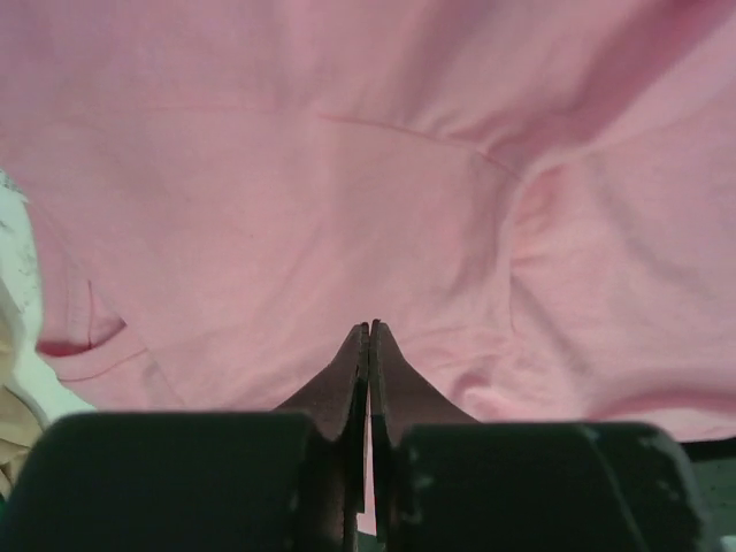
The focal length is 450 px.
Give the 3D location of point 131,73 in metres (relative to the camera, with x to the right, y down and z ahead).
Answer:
(-0.093, -0.078, 0.171)

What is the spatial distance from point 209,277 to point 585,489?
0.214 metres

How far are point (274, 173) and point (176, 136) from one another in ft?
0.137

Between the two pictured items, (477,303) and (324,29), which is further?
(477,303)

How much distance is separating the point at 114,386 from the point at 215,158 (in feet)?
0.503

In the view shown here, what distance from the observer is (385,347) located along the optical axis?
11.9 centimetres

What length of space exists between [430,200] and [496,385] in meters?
0.133

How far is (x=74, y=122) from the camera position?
178mm

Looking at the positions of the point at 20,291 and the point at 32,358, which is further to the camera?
the point at 32,358

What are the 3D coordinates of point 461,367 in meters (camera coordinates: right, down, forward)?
(0.052, 0.053, 0.268)

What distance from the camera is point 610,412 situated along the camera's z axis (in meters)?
0.291

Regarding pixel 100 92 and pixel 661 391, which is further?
pixel 661 391

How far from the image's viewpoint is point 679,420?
31.1cm

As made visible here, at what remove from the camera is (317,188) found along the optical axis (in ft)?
0.660

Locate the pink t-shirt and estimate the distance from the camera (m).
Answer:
[345,173], 0.199 m

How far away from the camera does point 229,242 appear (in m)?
0.212

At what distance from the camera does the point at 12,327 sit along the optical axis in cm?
22.8

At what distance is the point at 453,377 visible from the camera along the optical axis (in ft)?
0.891
